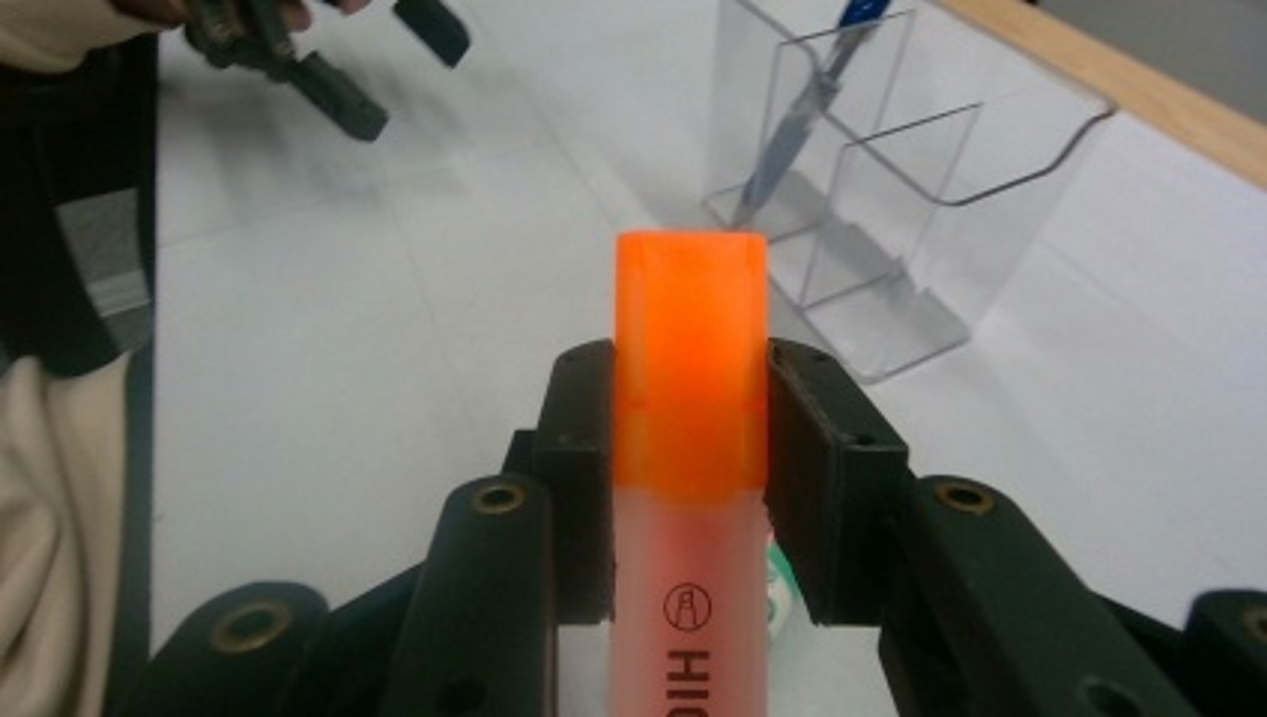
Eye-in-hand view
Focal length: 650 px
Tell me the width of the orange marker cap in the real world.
2.2 cm
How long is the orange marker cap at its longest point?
3.9 cm
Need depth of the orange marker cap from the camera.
9.5 cm
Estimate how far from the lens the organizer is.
19.2 cm
